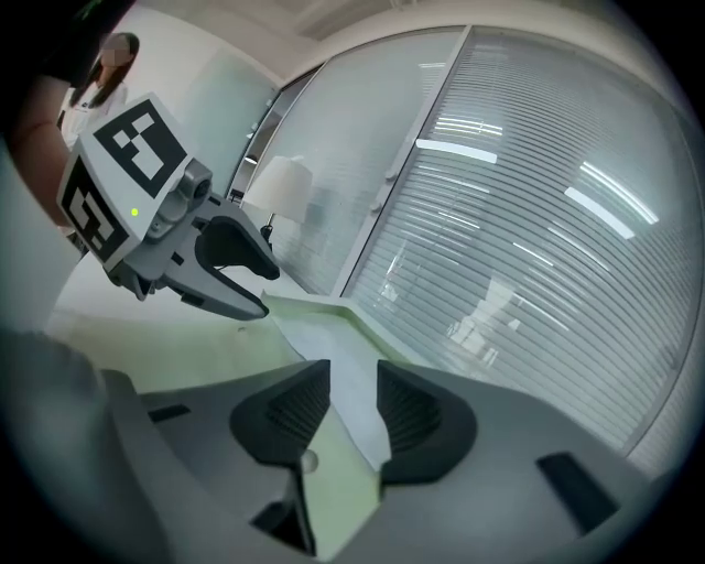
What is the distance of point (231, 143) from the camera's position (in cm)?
109.2

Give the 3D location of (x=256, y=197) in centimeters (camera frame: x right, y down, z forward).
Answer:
(-23.9, -20.5, 35.5)

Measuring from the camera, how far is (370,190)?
0.407 meters

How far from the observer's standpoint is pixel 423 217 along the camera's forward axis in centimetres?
33.3

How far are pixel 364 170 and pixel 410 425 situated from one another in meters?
0.524

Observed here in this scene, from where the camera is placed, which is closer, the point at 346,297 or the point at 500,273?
the point at 500,273

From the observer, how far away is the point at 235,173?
1.263 metres

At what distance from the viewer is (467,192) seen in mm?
280

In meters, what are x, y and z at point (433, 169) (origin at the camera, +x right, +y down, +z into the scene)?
(0.186, -0.255, 0.318)

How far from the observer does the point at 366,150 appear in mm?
419

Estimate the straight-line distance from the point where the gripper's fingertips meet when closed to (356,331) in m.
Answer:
0.232

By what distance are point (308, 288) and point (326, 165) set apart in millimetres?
421

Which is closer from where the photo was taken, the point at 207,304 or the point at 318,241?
the point at 207,304

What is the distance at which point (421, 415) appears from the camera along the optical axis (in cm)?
5.7

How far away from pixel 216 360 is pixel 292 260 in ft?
1.472

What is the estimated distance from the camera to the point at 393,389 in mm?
77

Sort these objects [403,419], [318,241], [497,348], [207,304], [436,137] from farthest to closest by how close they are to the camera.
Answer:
1. [318,241]
2. [436,137]
3. [497,348]
4. [207,304]
5. [403,419]

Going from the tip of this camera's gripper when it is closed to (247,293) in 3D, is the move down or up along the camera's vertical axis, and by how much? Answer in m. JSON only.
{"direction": "up", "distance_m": 0.042}

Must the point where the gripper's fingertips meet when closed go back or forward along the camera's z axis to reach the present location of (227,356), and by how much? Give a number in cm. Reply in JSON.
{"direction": "forward", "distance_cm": 5.6}

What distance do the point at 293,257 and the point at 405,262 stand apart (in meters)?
0.389

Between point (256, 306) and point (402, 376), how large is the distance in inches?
4.97

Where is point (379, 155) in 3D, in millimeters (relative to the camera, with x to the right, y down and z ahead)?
(75, -345, 396)

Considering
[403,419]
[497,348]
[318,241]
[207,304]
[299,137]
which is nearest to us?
[403,419]

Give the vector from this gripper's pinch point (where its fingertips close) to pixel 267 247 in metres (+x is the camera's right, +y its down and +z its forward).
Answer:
(-0.092, -0.091, 0.072)

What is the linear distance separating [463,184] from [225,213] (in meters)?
0.411

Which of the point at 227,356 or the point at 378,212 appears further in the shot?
the point at 378,212

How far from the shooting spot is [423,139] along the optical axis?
1.068 feet
